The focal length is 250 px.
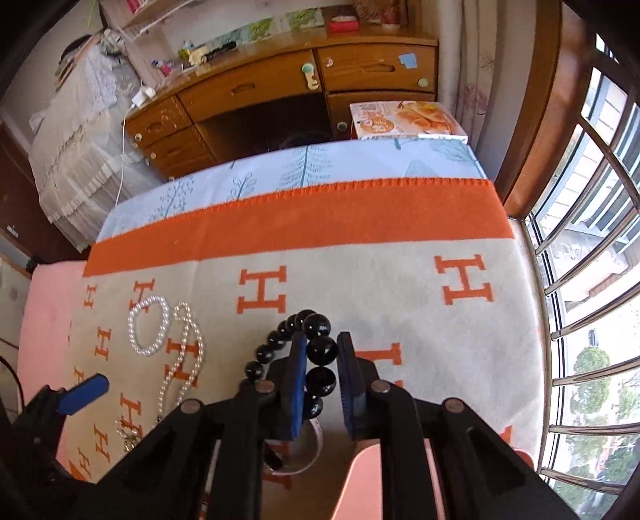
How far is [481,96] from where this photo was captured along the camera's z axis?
44.1cm

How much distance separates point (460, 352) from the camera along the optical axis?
156 mm

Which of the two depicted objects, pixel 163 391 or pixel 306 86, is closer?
pixel 163 391

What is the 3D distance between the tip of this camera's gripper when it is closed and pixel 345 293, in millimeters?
71

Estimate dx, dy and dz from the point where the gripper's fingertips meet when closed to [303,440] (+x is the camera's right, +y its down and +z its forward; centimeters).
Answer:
(-1.5, 8.6, 2.3)

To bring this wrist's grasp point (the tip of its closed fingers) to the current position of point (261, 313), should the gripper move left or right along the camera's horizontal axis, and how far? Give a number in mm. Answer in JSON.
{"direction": "left", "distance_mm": 52}

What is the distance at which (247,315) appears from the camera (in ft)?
0.668

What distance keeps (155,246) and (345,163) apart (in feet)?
0.877

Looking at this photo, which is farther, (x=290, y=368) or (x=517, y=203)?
(x=517, y=203)

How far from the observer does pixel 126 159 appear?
0.766 meters

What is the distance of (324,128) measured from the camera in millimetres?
785

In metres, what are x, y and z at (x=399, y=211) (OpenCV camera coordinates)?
(0.074, -0.060, 0.217)

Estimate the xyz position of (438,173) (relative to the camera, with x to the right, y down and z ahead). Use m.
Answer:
(0.129, -0.112, 0.230)

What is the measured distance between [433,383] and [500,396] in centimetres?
6.1

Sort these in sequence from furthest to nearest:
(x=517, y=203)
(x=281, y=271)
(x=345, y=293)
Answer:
1. (x=517, y=203)
2. (x=281, y=271)
3. (x=345, y=293)

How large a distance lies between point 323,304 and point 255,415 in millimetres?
137

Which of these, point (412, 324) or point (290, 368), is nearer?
point (290, 368)

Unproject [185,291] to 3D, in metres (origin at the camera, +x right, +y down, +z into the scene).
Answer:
(-0.142, 0.016, 0.229)

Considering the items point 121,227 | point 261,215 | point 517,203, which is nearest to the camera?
point 261,215

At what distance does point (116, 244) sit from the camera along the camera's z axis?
30.6cm

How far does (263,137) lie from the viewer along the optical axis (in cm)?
93.9

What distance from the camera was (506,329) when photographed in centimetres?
15.3

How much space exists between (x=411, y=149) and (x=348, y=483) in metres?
0.341

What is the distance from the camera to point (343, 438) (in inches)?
5.83

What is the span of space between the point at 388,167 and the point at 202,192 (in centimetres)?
24.4

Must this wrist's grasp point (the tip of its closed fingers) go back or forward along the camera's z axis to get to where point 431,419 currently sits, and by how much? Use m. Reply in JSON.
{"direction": "back", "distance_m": 0.068}

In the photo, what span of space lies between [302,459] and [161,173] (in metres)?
1.243
